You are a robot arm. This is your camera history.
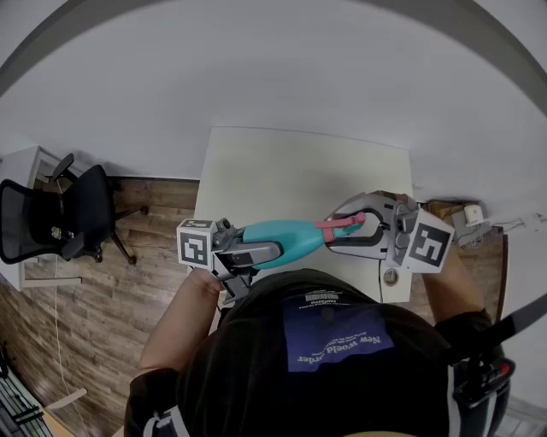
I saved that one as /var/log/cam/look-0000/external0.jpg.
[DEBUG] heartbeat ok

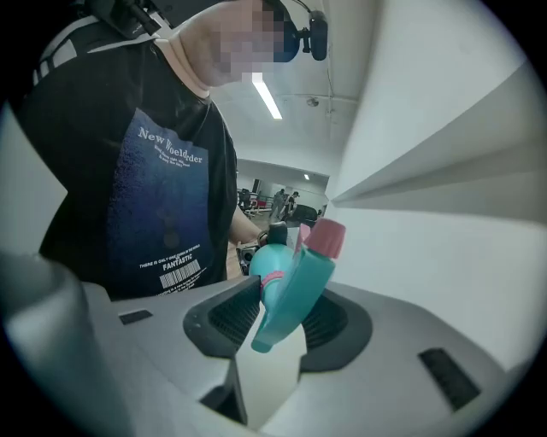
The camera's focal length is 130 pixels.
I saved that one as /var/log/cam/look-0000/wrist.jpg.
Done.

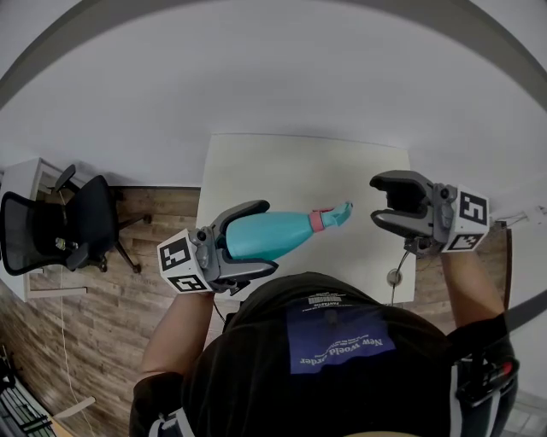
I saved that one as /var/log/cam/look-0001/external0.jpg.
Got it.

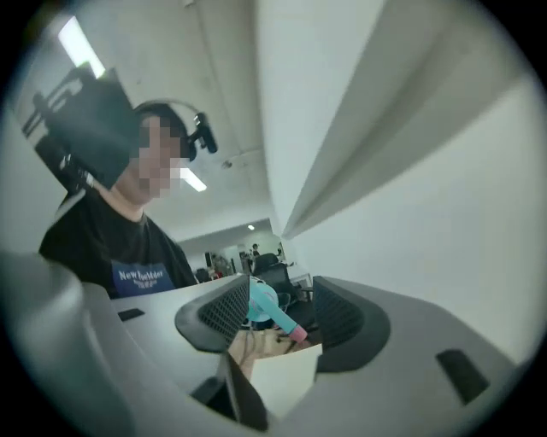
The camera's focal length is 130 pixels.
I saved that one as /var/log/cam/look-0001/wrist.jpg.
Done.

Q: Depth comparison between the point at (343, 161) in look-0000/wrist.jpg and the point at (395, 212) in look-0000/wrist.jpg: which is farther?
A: the point at (343, 161) in look-0000/wrist.jpg
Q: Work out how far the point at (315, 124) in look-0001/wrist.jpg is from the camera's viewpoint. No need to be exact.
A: 0.3 m
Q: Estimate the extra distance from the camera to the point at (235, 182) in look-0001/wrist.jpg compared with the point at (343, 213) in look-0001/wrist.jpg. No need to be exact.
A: 3.0 m
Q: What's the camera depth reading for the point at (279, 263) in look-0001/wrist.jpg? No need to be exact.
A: 1.8 m
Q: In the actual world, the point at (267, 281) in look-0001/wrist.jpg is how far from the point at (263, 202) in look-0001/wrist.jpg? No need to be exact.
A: 2.7 m
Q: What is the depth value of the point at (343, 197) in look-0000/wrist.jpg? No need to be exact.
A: 1.9 m
